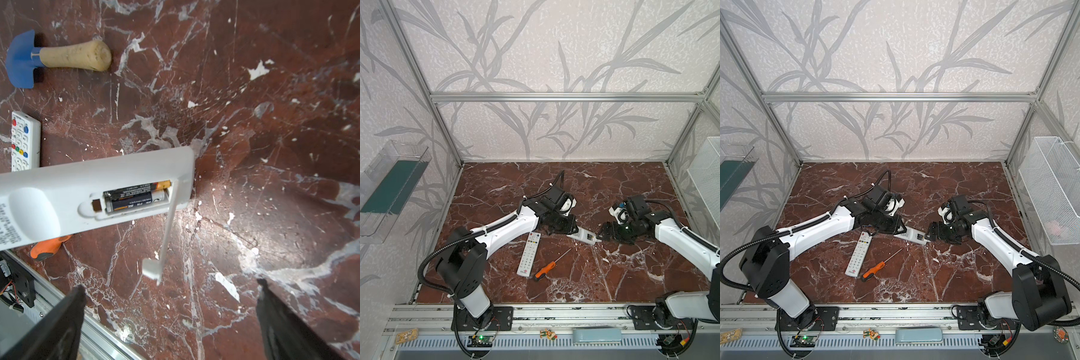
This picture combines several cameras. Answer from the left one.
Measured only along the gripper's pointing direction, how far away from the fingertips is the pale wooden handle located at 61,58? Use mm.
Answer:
Approx. 168 millimeters
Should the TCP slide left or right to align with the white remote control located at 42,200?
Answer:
Left
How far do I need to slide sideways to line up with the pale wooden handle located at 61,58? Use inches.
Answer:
Left: 4.0 inches
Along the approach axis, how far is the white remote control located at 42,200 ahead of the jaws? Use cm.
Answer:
Approx. 4.1 centimeters
